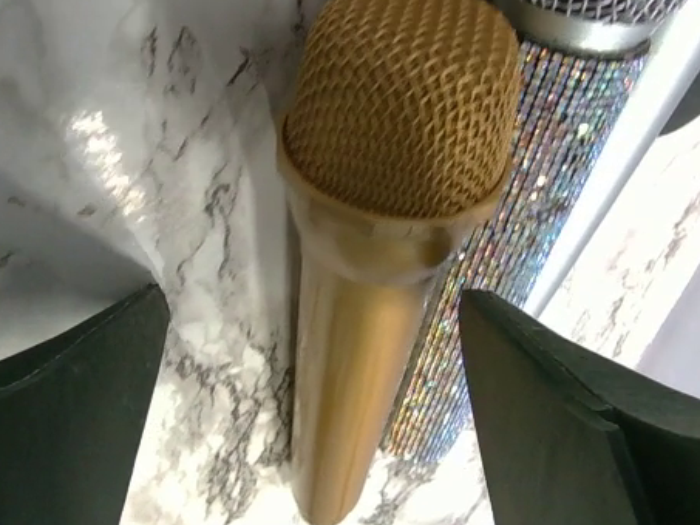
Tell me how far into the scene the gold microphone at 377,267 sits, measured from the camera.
12.5 centimeters.
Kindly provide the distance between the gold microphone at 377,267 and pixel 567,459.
5.4 centimeters.
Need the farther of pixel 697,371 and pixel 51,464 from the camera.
Pixel 697,371.
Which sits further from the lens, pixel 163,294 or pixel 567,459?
Pixel 163,294.
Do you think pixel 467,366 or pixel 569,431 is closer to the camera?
Pixel 569,431.
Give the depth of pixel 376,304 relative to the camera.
14.3 centimeters.
